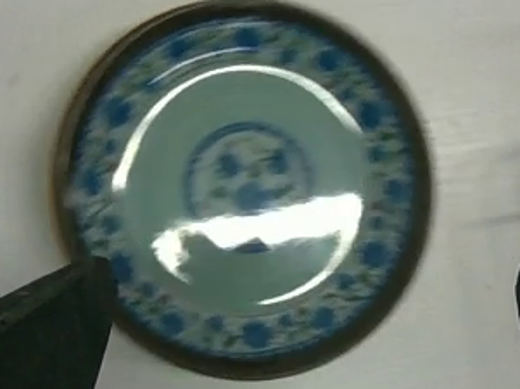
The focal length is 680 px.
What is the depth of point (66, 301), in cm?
12.6
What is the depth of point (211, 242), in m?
0.280
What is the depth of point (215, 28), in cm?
27.2
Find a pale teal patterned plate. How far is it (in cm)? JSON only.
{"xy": [242, 161], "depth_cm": 28.3}
